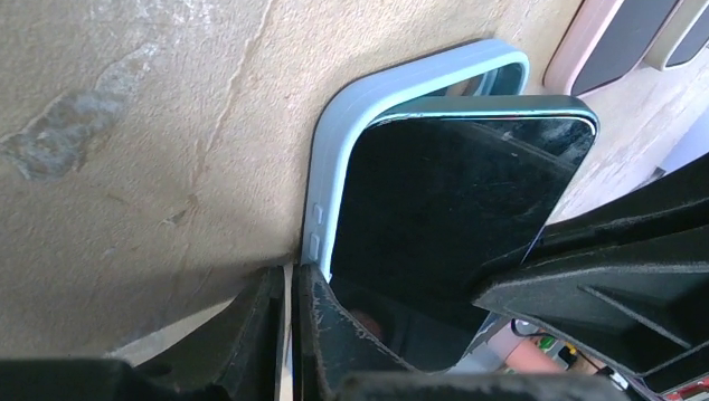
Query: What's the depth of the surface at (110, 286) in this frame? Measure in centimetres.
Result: 10.3
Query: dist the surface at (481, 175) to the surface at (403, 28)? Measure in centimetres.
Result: 4.6
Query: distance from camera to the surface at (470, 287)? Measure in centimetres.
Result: 17.5
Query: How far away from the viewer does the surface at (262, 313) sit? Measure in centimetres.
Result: 10.1
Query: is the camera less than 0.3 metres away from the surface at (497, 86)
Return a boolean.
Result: true
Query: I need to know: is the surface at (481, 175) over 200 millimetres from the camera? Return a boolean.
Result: false
